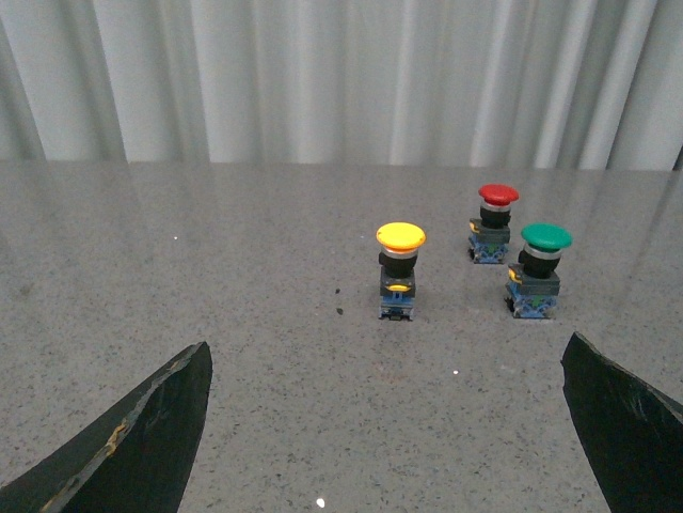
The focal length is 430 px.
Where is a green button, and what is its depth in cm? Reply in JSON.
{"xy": [546, 237], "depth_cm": 33.2}
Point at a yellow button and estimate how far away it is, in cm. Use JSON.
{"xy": [395, 235], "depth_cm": 32.9}
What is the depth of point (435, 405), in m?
0.279
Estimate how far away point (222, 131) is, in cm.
72.3
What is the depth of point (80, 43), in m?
0.688
